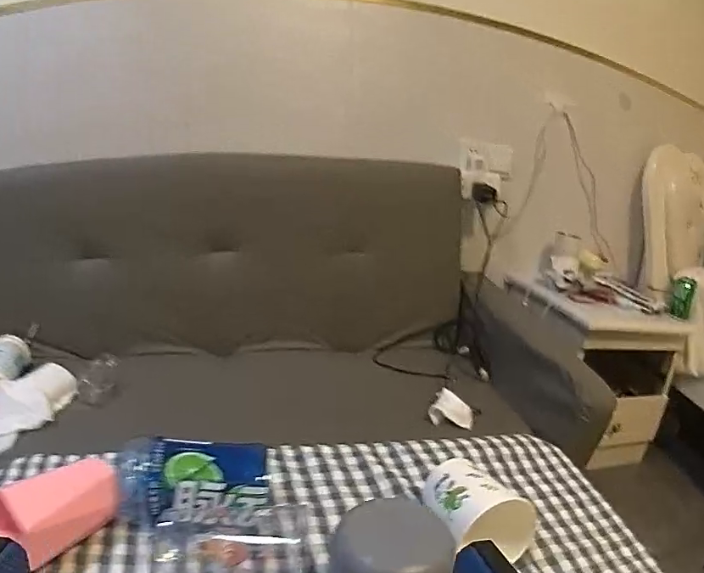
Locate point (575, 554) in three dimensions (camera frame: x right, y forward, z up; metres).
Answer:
(0.196, 0.362, -0.203)

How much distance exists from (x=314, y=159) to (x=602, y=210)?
0.930m

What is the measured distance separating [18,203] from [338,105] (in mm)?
767

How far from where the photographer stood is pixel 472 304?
4.047ft

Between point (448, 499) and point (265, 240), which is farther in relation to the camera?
point (265, 240)

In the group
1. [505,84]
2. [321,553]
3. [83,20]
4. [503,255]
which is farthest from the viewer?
[503,255]

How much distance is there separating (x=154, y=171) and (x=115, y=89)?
9.31 inches

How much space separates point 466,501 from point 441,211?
0.969 meters

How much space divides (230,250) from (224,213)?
0.083 metres

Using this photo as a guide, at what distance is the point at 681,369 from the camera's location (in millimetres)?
1309

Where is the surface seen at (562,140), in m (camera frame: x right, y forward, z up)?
(0.621, 1.399, 0.441)

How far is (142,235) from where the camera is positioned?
106.1 cm

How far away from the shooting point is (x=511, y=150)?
136.6 cm

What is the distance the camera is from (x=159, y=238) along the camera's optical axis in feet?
3.515

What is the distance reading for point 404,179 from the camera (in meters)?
1.209

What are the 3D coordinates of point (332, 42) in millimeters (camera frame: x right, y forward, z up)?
(-20, 1166, 590)

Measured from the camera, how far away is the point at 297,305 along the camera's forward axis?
1.159m

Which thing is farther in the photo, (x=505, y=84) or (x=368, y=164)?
(x=505, y=84)

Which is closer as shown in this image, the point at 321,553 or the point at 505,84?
the point at 321,553

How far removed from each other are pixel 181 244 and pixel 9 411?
50.6 cm

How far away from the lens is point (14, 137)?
1009 millimetres

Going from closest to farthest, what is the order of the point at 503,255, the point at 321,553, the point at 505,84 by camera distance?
the point at 321,553 < the point at 505,84 < the point at 503,255

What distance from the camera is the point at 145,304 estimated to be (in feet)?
3.504
